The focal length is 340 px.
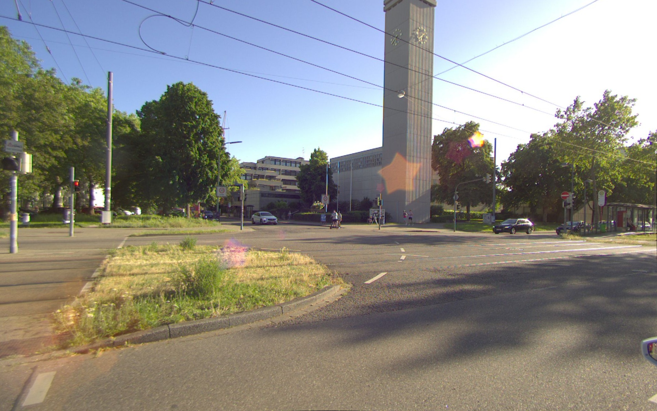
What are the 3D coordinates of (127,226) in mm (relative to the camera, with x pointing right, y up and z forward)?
(-13397, -1199, 22142)

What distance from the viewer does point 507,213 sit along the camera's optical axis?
78.8 m

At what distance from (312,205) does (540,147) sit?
35886 millimetres

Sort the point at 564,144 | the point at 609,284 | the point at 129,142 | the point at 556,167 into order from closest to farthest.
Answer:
1. the point at 609,284
2. the point at 564,144
3. the point at 129,142
4. the point at 556,167

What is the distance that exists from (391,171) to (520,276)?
41337mm

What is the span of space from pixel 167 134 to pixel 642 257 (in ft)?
133

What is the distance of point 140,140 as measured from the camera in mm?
42705

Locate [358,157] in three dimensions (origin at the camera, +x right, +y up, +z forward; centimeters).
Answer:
(633, 1136, 7810)

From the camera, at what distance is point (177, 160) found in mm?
38119

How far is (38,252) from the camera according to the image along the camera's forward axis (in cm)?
925

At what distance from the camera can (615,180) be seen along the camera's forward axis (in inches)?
2360

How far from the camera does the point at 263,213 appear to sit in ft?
126

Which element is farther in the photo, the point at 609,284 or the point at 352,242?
the point at 352,242

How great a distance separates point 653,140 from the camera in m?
36.5

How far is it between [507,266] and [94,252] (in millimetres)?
11318

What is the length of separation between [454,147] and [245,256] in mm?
57071

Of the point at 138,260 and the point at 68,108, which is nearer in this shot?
the point at 138,260

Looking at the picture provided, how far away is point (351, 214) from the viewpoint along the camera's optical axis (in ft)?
148

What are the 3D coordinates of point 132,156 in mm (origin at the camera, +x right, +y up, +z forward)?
(-23980, 5930, 40676)

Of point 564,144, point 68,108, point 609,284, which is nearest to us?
point 609,284

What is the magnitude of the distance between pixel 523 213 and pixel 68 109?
82.6m

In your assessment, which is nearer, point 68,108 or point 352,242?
point 352,242

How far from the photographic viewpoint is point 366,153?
7573 cm
